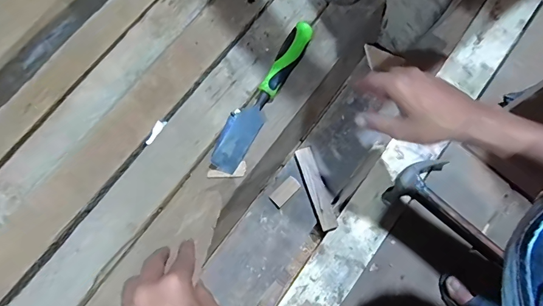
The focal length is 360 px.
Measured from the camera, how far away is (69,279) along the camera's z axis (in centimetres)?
51.9

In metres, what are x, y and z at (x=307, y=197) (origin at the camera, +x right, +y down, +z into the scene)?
(0.063, 0.079, 0.638)

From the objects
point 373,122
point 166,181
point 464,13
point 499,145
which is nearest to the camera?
point 499,145

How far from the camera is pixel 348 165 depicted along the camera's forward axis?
65.5 centimetres

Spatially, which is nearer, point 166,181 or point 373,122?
point 373,122

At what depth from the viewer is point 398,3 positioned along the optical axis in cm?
57.0

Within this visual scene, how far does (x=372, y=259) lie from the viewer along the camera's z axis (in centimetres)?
62.1

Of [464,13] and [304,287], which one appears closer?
[304,287]

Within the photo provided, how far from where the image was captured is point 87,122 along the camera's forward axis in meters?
0.570

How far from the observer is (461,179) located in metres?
0.639

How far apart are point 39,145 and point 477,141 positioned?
605mm

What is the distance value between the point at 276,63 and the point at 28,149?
40.1 cm

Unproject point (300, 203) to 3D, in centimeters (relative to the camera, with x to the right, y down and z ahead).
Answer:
(5.1, 8.8, 63.8)

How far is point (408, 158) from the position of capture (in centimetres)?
64.3

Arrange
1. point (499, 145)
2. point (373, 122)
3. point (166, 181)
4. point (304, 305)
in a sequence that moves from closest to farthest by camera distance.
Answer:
point (499, 145) < point (373, 122) < point (166, 181) < point (304, 305)

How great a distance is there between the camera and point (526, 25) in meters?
0.707

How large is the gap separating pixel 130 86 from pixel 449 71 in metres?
0.574

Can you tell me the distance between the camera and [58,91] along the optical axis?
58.2cm

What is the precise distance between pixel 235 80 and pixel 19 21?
370 mm

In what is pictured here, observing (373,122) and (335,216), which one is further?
(335,216)

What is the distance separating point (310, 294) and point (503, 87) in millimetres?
522

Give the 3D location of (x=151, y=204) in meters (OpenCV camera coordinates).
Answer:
(-0.177, 0.076, 0.545)

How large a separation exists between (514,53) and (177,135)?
0.653 meters
